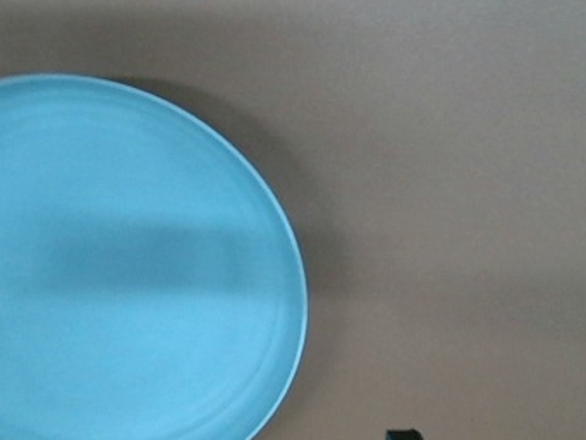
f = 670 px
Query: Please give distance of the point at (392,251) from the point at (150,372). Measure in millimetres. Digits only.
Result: 128
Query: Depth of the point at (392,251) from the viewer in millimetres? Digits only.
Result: 303
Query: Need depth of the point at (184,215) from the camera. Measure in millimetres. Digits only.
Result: 292
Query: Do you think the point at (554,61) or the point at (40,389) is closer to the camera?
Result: point at (554,61)
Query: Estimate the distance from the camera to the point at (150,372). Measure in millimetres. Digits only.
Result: 317
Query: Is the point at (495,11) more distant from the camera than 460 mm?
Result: No.
